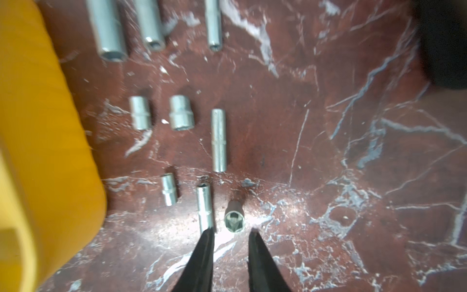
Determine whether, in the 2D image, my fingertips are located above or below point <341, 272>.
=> above
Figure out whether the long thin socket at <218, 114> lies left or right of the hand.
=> left
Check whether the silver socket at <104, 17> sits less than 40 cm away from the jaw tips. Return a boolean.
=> true
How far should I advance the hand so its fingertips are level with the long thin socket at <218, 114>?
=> 6.1 cm
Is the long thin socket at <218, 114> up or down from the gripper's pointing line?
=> up
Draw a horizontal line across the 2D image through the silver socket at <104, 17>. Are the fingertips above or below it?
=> below
